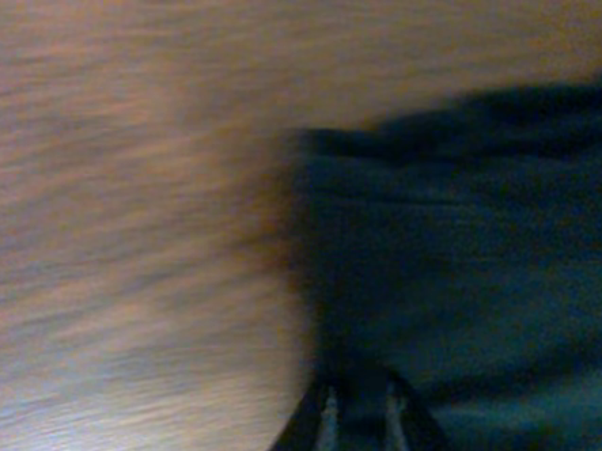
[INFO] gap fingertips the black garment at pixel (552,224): 75 mm.
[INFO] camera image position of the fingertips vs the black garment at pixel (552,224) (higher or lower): Lower.
